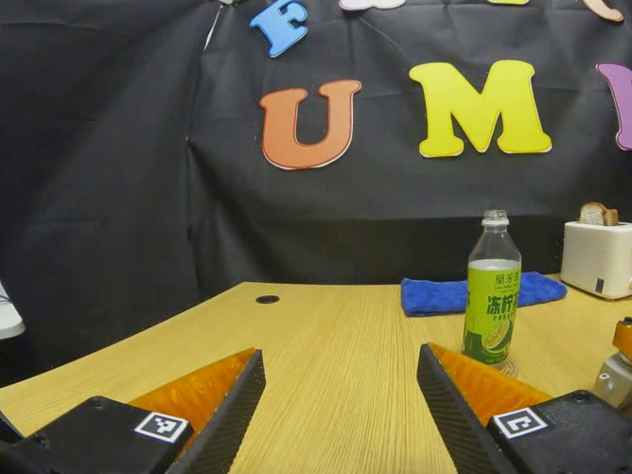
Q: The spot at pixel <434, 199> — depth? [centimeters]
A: About 61.6 centimeters
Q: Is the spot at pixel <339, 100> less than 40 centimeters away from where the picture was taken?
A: No
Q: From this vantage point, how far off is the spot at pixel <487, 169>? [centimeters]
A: About 57.3 centimeters
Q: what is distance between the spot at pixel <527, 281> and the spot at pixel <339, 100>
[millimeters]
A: About 665 millimeters
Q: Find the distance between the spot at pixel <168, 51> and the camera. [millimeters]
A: About 760 millimeters
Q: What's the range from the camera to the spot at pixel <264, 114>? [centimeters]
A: About 80.1 centimeters
